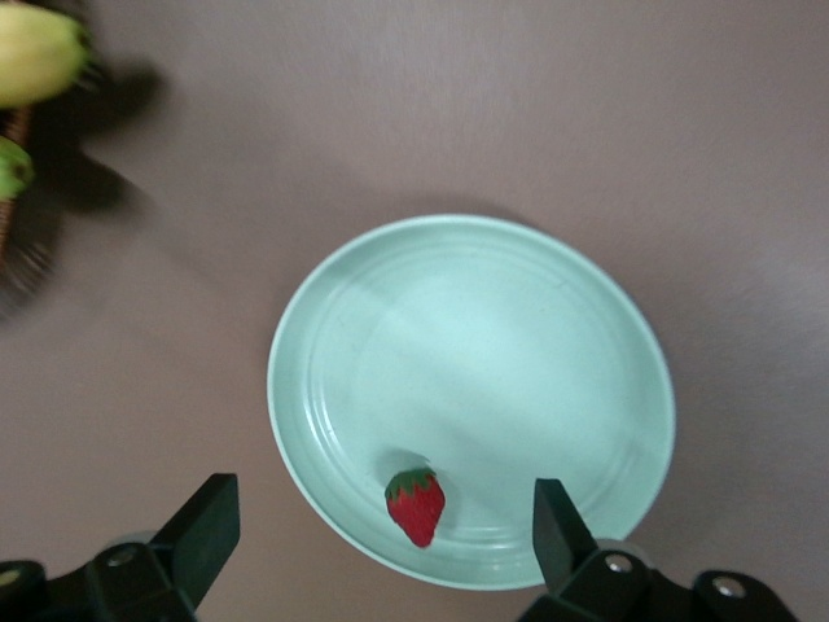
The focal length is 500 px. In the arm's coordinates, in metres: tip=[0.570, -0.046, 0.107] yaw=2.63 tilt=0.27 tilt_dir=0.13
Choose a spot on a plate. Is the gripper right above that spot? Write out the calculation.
Plate: pixel (456, 344)
Where the gripper would land: (442, 385)
Offset right in the image ≈ 0.008 m
Offset up in the image ≈ 0.023 m
Image right, in the arm's axes = (cos(yaw), sin(yaw)) = (cos(2.63), sin(2.63)) = (-0.872, 0.490)
Image up, in the arm's axes = (-sin(yaw), cos(yaw)) = (-0.490, -0.872)
Move = offset right · image right + offset up · image up = 0.008 · (-0.872, 0.490) + 0.023 · (-0.490, -0.872) = (-0.018, -0.016) m
Target = tip + move = (0.570, -0.046) + (-0.018, -0.016) = (0.552, -0.062) m
Distance to move = √((-0.018)² + (-0.016)²) = 0.024 m
Lined up (within 0.02 m)? 0.024 ≥ 0.02, so no
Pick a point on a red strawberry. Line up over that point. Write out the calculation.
Red strawberry: pixel (416, 499)
Where the gripper would land: (442, 385)
Offset right in the image ≈ -0.012 m
Offset up in the image ≈ -0.061 m
Image right, in the arm's axes = (cos(yaw), sin(yaw)) = (cos(2.63), sin(2.63)) = (-0.872, 0.490)
Image up, in the arm's axes = (-sin(yaw), cos(yaw)) = (-0.490, -0.872)
Move = offset right · image right + offset up · image up = -0.012 · (-0.872, 0.490) + (-0.061) · (-0.490, -0.872) = (0.040, 0.047) m
Target = tip + move = (0.570, -0.046) + (0.040, 0.047) = (0.610, 0.001) m
Distance to move = √(0.040² + 0.047²) = 0.062 m
Lined up before moving (within 0.02 m)? 0.062 ≥ 0.02, so no
